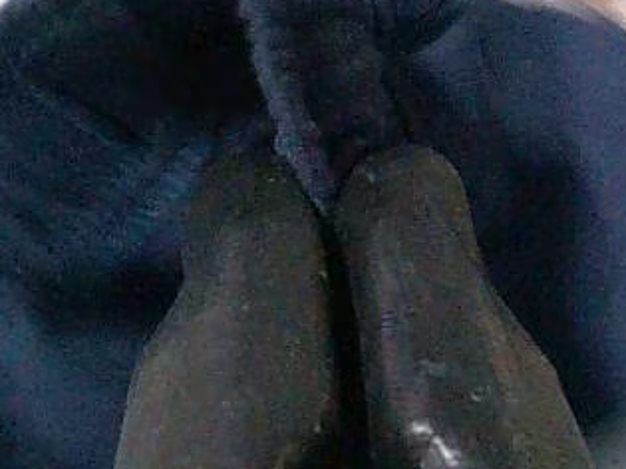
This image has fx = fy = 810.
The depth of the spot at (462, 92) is 12.6 centimeters.
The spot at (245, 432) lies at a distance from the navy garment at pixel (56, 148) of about 6.0 centimeters.
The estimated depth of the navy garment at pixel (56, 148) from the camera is 10.1 centimeters.
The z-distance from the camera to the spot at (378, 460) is 6.0 centimeters.
